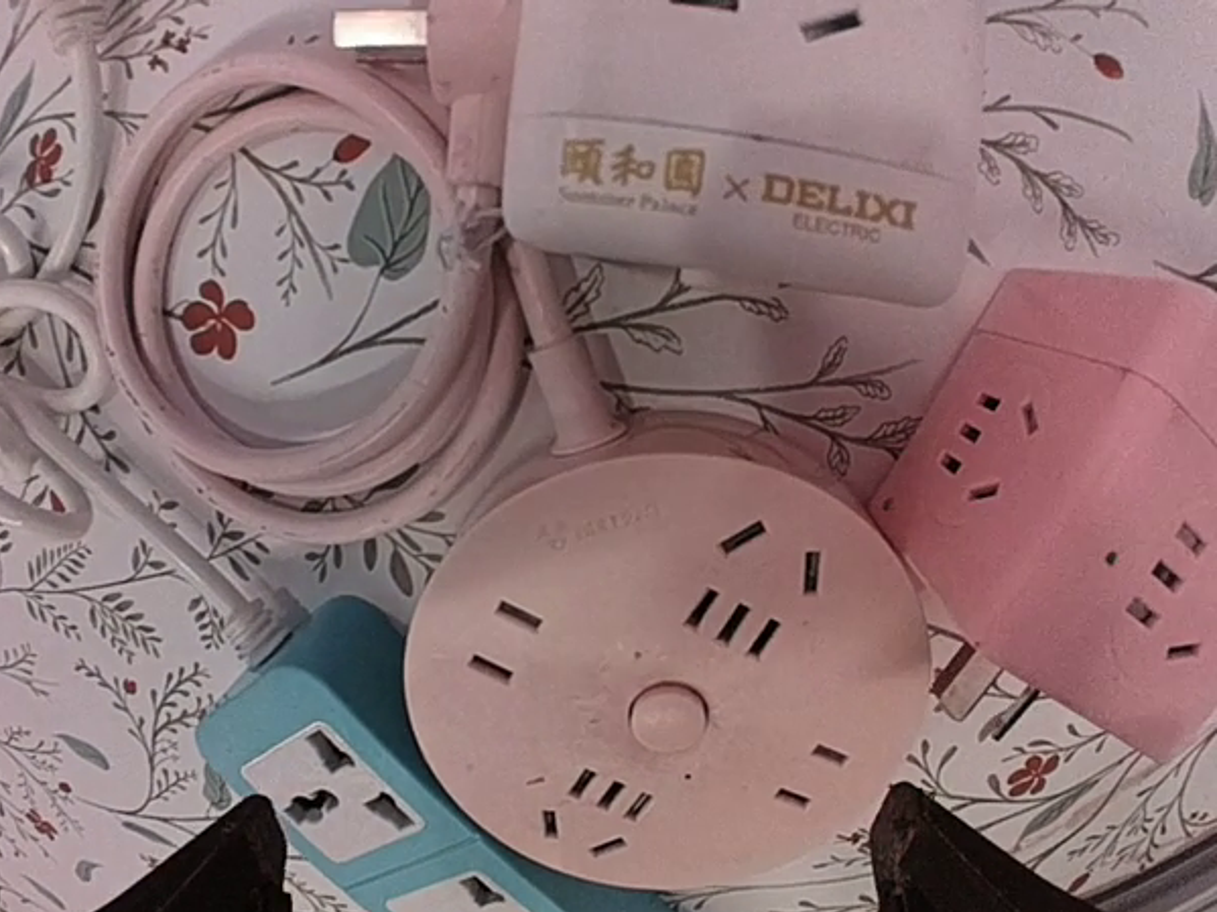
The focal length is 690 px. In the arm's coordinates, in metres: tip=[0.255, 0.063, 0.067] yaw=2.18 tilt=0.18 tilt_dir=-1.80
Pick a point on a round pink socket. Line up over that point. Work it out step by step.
Round pink socket: pixel (669, 671)
Where the gripper would land: (597, 720)
Error right in the picture ≈ 0.012 m
Error up in the picture ≈ 0.011 m
Picture right, in the arm's axes = (cos(yaw), sin(yaw)) = (cos(2.18), sin(2.18)) = (-0.572, 0.820)
Picture up, in the arm's axes = (-sin(yaw), cos(yaw)) = (-0.820, -0.572)
Move = error right · picture right + error up · picture up = 0.012 · (-0.572, 0.820) + 0.011 · (-0.820, -0.572) = (-0.016, 0.004) m
Goal = tip + move = (0.255, 0.063) + (-0.016, 0.004) = (0.239, 0.067) m
Length of the move = √((-0.016)² + 0.004²) = 0.016 m
Already lined up (within 0.02 m)? 0.016 < 0.02, so yes
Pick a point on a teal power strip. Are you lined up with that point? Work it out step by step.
Teal power strip: pixel (405, 843)
Where the gripper would land: (597, 720)
Error right in the picture ≈ -0.042 m
Error up in the picture ≈ -0.040 m
Picture right, in the arm's axes = (cos(yaw), sin(yaw)) = (cos(2.18), sin(2.18)) = (-0.572, 0.820)
Picture up, in the arm's axes = (-sin(yaw), cos(yaw)) = (-0.820, -0.572)
Move = error right · picture right + error up · picture up = -0.042 · (-0.572, 0.820) + (-0.040) · (-0.820, -0.572) = (0.057, -0.012) m
Goal = tip + move = (0.255, 0.063) + (0.057, -0.012) = (0.312, 0.051) m
Length of the move = √(0.057² + (-0.012)²) = 0.058 m
Lined up (within 0.02 m)? 0.058 ≥ 0.02, so no
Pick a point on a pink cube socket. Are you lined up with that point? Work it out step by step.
Pink cube socket: pixel (1075, 539)
Where the gripper would land: (597, 720)
Error right in the picture ≈ 0.066 m
Error up in the picture ≈ 0.048 m
Picture right, in the arm's axes = (cos(yaw), sin(yaw)) = (cos(2.18), sin(2.18)) = (-0.572, 0.820)
Picture up, in the arm's axes = (-sin(yaw), cos(yaw)) = (-0.820, -0.572)
Move = error right · picture right + error up · picture up = 0.066 · (-0.572, 0.820) + 0.048 · (-0.820, -0.572) = (-0.077, 0.027) m
Goal = tip + move = (0.255, 0.063) + (-0.077, 0.027) = (0.178, 0.090) m
Length of the move = √((-0.077)² + 0.027²) = 0.082 m
Lined up (within 0.02 m)? 0.082 ≥ 0.02, so no
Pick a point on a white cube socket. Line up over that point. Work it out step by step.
White cube socket: pixel (740, 143)
Where the gripper would land: (597, 720)
Error right in the picture ≈ 0.019 m
Error up in the picture ≈ 0.092 m
Picture right, in the arm's axes = (cos(yaw), sin(yaw)) = (cos(2.18), sin(2.18)) = (-0.572, 0.820)
Picture up, in the arm's axes = (-sin(yaw), cos(yaw)) = (-0.820, -0.572)
Move = error right · picture right + error up · picture up = 0.019 · (-0.572, 0.820) + 0.092 · (-0.820, -0.572) = (-0.086, -0.037) m
Goal = tip + move = (0.255, 0.063) + (-0.086, -0.037) = (0.169, 0.026) m
Length of the move = √((-0.086)² + (-0.037)²) = 0.094 m
Already lined up (within 0.02 m)? 0.094 ≥ 0.02, so no
